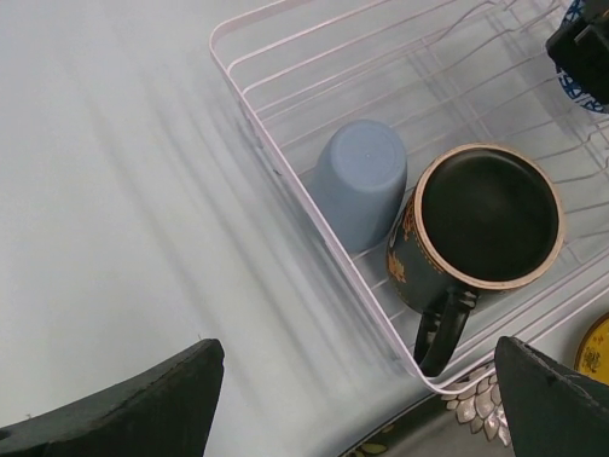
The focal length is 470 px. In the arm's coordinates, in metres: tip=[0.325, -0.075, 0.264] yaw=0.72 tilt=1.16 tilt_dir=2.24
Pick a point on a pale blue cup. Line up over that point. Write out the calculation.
Pale blue cup: at (360, 174)
Spot straight below the gripper: (325, 398)
Gap right in the picture ≈ 0.016 m
Gap up in the picture ≈ 0.134 m
Picture right, in the arm's axes = (cos(yaw), sin(yaw)) = (cos(0.72), sin(0.72)) = (0.752, 0.659)
Picture up, in the arm's axes = (-sin(yaw), cos(yaw)) = (-0.659, 0.752)
Move = gap right * picture right + gap up * picture up = 0.016 * (0.752, 0.659) + 0.134 * (-0.659, 0.752) = (-0.076, 0.111) m
New position = tip + move = (0.325, -0.075) + (-0.076, 0.111) = (0.249, 0.036) m
Length of the move = sqrt((-0.076)^2 + 0.111^2) = 0.135 m
Lined up before the move (within 0.02 m)? 0.135 >= 0.02, so no
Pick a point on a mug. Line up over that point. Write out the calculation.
Mug: at (477, 232)
Spot straight below the gripper: (325, 398)
Gap right in the picture ≈ 0.092 m
Gap up in the picture ≈ 0.097 m
Picture right, in the arm's axes = (cos(yaw), sin(yaw)) = (cos(0.72), sin(0.72)) = (0.752, 0.659)
Picture up, in the arm's axes = (-sin(yaw), cos(yaw)) = (-0.659, 0.752)
Move = gap right * picture right + gap up * picture up = 0.092 * (0.752, 0.659) + 0.097 * (-0.659, 0.752) = (0.005, 0.134) m
New position = tip + move = (0.325, -0.075) + (0.005, 0.134) = (0.330, 0.059) m
Length of the move = sqrt(0.005^2 + 0.134^2) = 0.134 m
Lined up before the move (within 0.02 m)? 0.134 >= 0.02, so no
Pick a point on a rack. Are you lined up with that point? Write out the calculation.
Rack: at (453, 73)
Spot straight below the gripper: (325, 398)
Gap right in the picture ≈ 0.127 m
Gap up in the picture ≈ 0.328 m
Picture right, in the arm's axes = (cos(yaw), sin(yaw)) = (cos(0.72), sin(0.72)) = (0.752, 0.659)
Picture up, in the arm's axes = (-sin(yaw), cos(yaw)) = (-0.659, 0.752)
Move = gap right * picture right + gap up * picture up = 0.127 * (0.752, 0.659) + 0.328 * (-0.659, 0.752) = (-0.121, 0.330) m
New position = tip + move = (0.325, -0.075) + (-0.121, 0.330) = (0.204, 0.255) m
Length of the move = sqrt((-0.121)^2 + 0.330^2) = 0.351 m
Lined up (within 0.02 m)? 0.351 >= 0.02, so no
